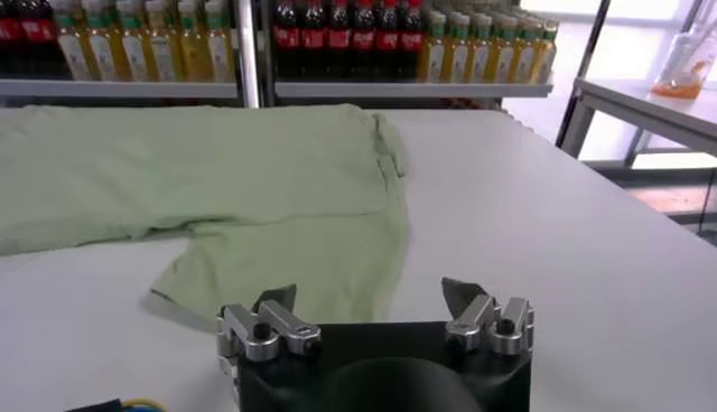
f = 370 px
**Question:** Does the camera see the spot at 459,172 from a shorter distance than the spot at 645,371? Yes or no?
**Answer:** No

**Question:** How much is the distance from the spot at 459,172 to the spot at 93,122? Tell me briefly.
**Answer:** Estimated: 52.9 centimeters.

**Question:** Pick the farther one: the spot at 71,22 or the spot at 683,21. Answer in a sentence.
**Answer:** That would be the spot at 683,21.

